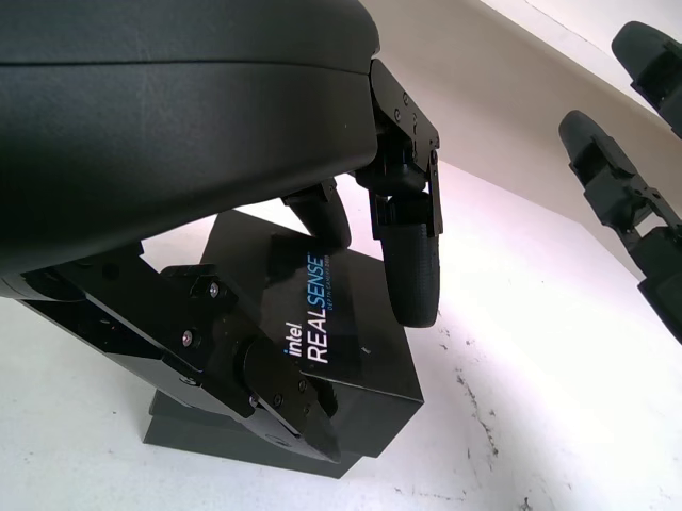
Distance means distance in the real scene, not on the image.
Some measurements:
Can you measure pixel (71, 408) to pixel (513, 133)? Answer: Estimated: 59.7cm.
Is pixel (569, 70) farther from the camera than pixel (516, 465)? Answer: yes
Depth estimate for pixel (584, 63), please. Answer: Looks like 52.7cm.
